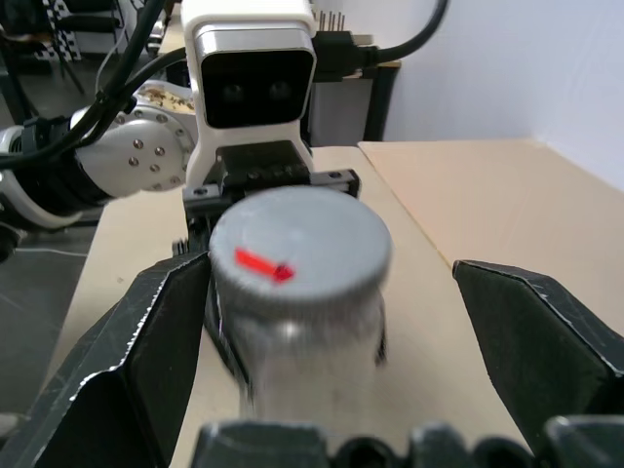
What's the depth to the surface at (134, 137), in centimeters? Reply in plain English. The z-distance from the camera to the surface at (134, 137) is 22 cm.
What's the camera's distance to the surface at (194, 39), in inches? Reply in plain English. The surface at (194, 39) lies at roughly 5 in from the camera.
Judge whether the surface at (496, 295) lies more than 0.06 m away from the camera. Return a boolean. true
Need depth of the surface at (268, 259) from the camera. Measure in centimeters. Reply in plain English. In this image, the depth of the surface at (268, 259) is roughly 9 cm.
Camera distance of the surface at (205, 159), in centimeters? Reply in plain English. The camera is separated from the surface at (205, 159) by 18 cm.
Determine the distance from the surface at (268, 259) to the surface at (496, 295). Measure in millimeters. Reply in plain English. The surface at (268, 259) and the surface at (496, 295) sit about 52 mm from each other.
